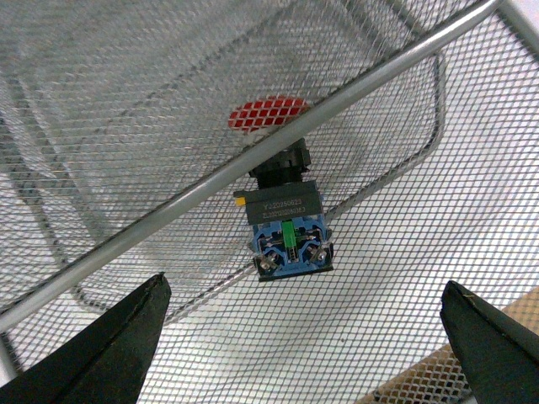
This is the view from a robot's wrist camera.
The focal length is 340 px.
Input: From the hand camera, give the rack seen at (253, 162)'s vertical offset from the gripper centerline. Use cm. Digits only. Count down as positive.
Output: -2.6
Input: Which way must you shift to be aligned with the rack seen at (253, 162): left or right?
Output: left
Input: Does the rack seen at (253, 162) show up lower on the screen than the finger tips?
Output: no
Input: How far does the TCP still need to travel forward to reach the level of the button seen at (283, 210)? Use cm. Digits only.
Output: 4.7
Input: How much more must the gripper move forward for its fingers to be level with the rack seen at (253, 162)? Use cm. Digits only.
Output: 2.7
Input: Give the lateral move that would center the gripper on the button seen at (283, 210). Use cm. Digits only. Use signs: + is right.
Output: -0.3
